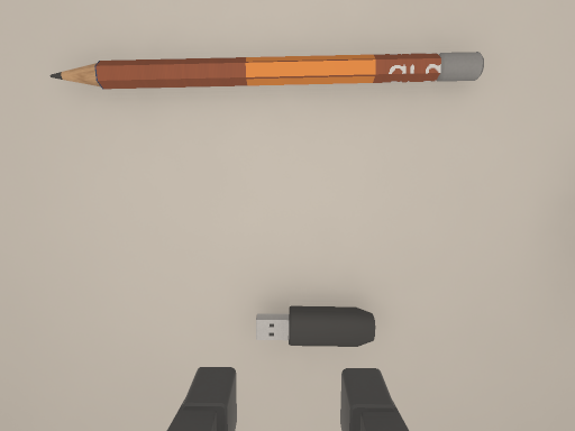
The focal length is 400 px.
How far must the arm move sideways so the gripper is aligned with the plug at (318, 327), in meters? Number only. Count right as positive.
0.010

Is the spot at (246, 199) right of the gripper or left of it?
left

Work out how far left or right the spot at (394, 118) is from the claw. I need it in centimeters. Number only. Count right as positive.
3.7

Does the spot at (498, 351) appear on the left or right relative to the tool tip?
right

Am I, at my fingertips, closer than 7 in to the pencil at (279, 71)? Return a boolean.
true

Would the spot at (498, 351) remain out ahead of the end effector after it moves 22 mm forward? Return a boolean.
true

